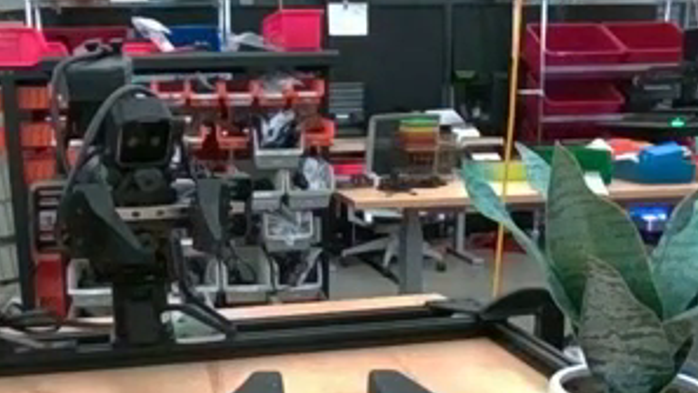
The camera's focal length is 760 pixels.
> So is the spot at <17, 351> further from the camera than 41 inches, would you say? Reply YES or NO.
NO
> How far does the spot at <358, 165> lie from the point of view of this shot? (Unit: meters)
2.746 meters
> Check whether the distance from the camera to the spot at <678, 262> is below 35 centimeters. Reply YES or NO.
NO
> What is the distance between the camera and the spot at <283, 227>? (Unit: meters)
2.337 meters
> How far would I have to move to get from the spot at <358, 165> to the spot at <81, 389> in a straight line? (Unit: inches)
83.7 inches
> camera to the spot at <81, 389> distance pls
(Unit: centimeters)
65.4 centimeters
